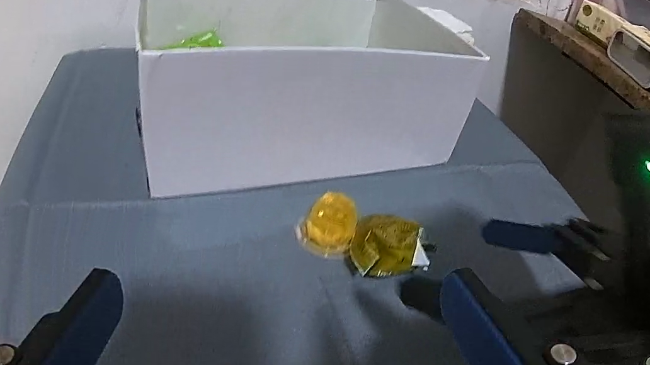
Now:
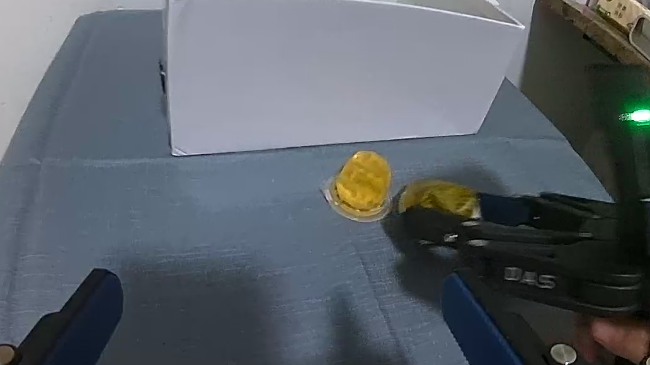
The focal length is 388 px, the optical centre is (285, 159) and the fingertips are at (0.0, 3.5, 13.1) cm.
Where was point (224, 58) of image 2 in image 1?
[193, 110]
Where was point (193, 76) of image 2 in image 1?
[168, 124]
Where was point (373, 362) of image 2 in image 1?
out of view
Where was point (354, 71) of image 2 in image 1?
[320, 115]
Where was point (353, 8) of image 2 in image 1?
[320, 56]
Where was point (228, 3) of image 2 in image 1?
[199, 59]
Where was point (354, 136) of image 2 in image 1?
[325, 172]
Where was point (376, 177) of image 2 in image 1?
[343, 215]
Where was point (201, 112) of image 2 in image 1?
[178, 156]
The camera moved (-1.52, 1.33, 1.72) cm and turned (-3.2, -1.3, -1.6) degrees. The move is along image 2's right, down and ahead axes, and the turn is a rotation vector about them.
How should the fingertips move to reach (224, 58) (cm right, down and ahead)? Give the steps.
Match in image 1: (193, 110)
Lens distortion: small
With the camera's turn undone = (193, 110) rotated by (3.2, 1.3, 1.6) degrees = (203, 86)
Parallax in y = 86 - 58 = 28 px
Pixels from centre = 86 - 159 = -73 px
Depth = (focal length * move down - pixels from centre * move ahead) / parallax = (388 * 1.33 - (-73) * 1.72) / 28 = (516.04 - (-125.56)) / 28 = 641.6 / 28 = 22.9 cm
Right of the camera ~ -3.7 cm
Down from the camera ~ -6.1 cm
Offset = (right, down, depth) - fingertips = (-3.7, -6.1, 22.9) - (0.0, 3.5, 13.1) = (-3.7, -9.6, 9.8) cm
Between the fingers? no
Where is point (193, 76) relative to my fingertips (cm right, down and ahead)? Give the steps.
Match in image 1: (168, 124)
Lens distortion: too large to triangulate
Depth ~ 22.4 cm
Right of the camera ~ -5.5 cm
Down from the camera ~ -5.0 cm
Offset = (right, down, depth) - fingertips = (-5.5, -5.0, 22.4) - (0.0, 3.5, 13.1) = (-5.5, -8.5, 9.3) cm
Between the fingers? no
